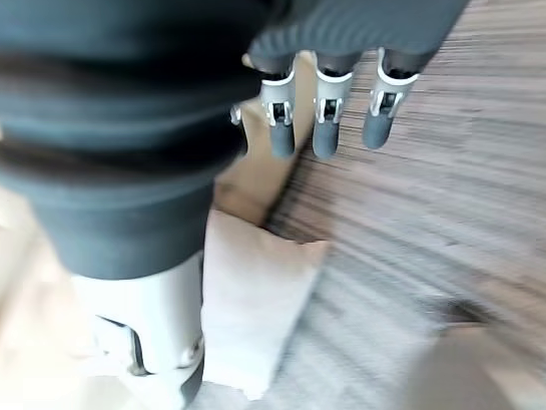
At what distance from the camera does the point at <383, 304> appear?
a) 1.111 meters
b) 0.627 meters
b
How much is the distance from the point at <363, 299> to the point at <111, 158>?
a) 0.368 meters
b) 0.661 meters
b
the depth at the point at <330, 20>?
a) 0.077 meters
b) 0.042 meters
a
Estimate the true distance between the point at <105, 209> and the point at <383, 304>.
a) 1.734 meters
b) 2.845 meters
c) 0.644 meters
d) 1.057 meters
c
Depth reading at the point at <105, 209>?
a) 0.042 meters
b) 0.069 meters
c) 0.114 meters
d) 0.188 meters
b
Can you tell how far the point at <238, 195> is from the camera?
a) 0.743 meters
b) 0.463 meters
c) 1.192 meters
a
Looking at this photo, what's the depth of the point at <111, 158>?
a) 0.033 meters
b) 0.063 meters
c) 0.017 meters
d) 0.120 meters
b
